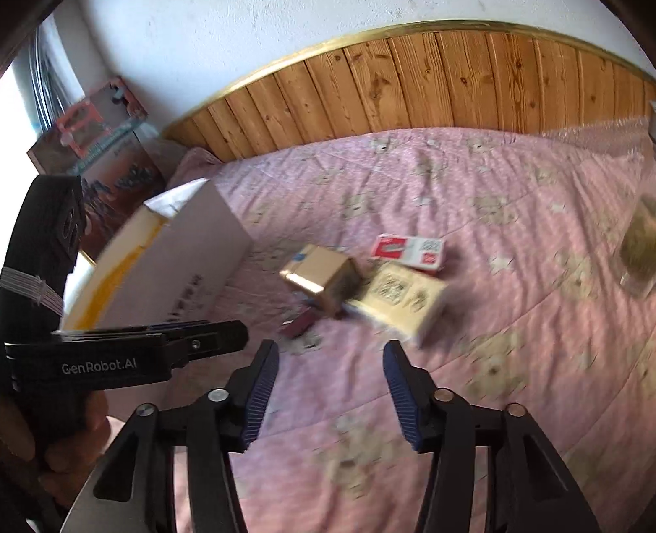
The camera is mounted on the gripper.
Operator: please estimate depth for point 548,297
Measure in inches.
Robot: It's about 6.5 inches away.
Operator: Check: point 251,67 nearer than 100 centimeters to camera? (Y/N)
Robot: Y.
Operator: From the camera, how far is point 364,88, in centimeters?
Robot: Its depth is about 43.5 centimeters.
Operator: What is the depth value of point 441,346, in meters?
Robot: 0.183 meters or so.
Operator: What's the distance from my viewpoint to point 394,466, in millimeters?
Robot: That's 134 millimeters.
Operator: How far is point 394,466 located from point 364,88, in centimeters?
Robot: It's about 58.6 centimeters.
